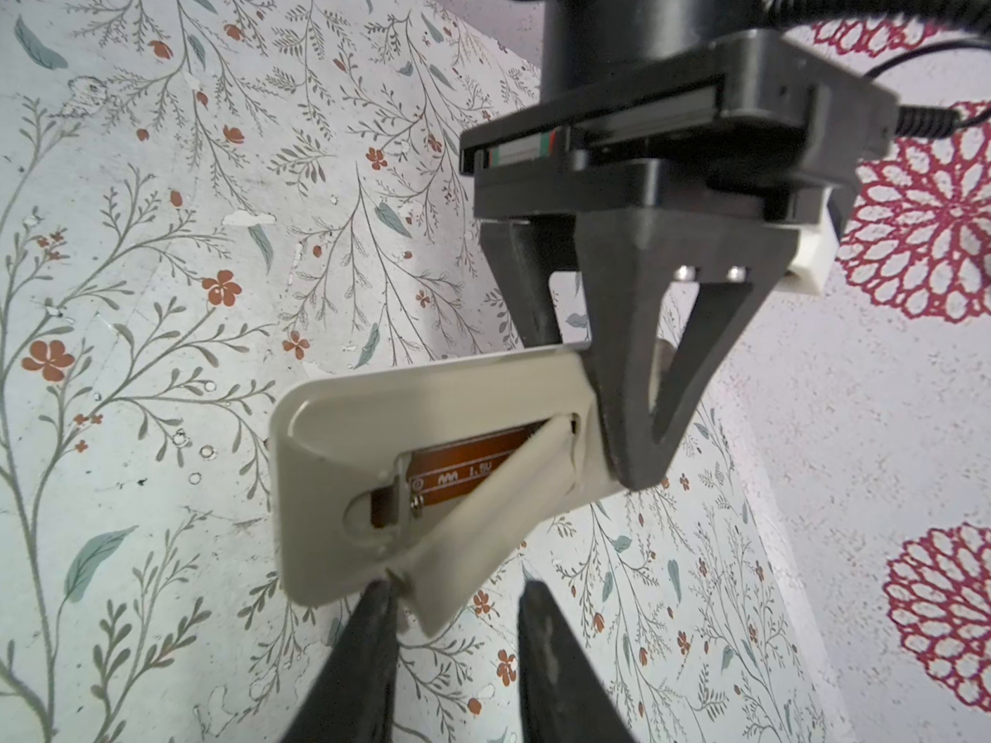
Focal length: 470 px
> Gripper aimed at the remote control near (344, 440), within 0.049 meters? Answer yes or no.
Yes
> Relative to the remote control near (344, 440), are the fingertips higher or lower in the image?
Lower
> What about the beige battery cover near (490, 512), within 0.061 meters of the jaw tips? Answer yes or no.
Yes
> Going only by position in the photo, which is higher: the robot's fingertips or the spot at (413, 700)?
The robot's fingertips
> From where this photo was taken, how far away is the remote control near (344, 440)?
0.097 meters
